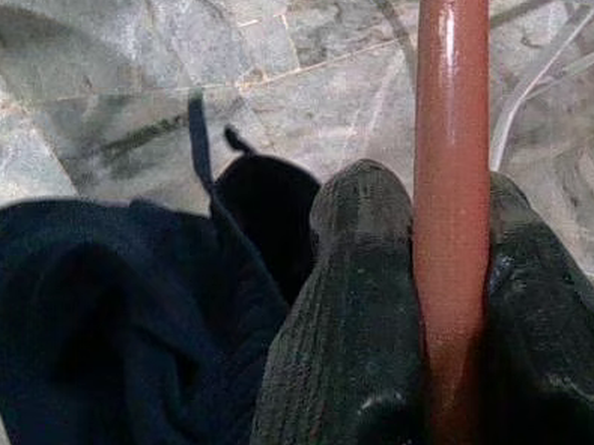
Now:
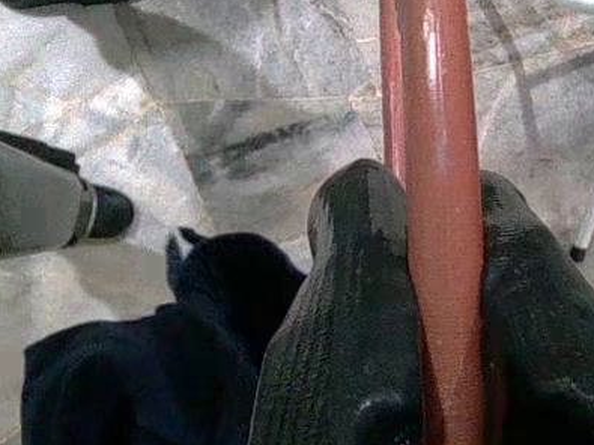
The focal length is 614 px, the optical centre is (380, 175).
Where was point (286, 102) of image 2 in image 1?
[168, 94]
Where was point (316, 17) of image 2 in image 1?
[192, 2]
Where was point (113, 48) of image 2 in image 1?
out of view
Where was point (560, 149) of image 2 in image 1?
hidden
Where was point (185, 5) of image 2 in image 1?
out of view
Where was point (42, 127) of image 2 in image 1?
out of view
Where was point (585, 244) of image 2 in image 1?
hidden
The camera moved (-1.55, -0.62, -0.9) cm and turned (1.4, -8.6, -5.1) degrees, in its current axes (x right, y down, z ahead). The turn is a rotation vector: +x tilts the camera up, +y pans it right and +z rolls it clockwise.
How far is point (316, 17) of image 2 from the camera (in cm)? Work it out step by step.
Same point in image 1: (192, 2)
Lens distortion: small
Corrected for the turn = (192, 2) rotated by (-1.4, 8.6, 5.1) degrees = (304, 12)
Disparity in x = 304 - 316 = -12 px
Pixels from centre = 304 - 380 = -76 px
Depth = (focal length * move right - pixels from centre * move ahead) / disparity = (614 * (-1.55) - (-76) * (-0.9)) / (-12) = (-951.7 - 68.4) / (-12) = -1020.1 / (-12) = 85.0 cm
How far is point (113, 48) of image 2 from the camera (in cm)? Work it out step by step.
Same point in image 1: out of view, so can't triangulate
Estimated depth ≈ 77.0 cm
